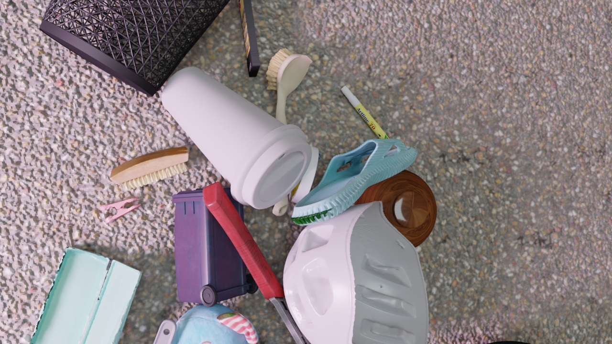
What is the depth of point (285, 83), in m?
0.666
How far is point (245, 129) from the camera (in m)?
0.567
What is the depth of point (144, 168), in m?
0.647
